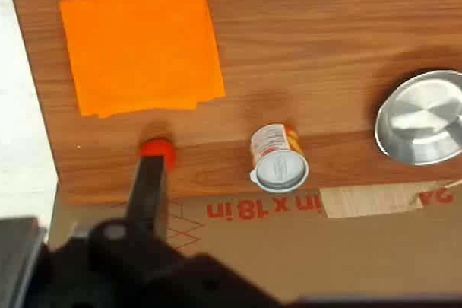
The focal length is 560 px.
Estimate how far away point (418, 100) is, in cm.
64.9
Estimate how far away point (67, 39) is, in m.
0.60
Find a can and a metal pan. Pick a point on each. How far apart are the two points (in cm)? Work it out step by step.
Can: pixel (280, 160), depth ≈ 63.1 cm
Metal pan: pixel (431, 118), depth ≈ 66.1 cm
Difference across the image ≈ 18.7 cm
Depth difference = 66.1 − 63.1 = 3.0 cm
Straight-line distance = √(difference across the image² + depth difference²) = √(18.7² + 3.0²) = 18.9 cm
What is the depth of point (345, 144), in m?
0.69
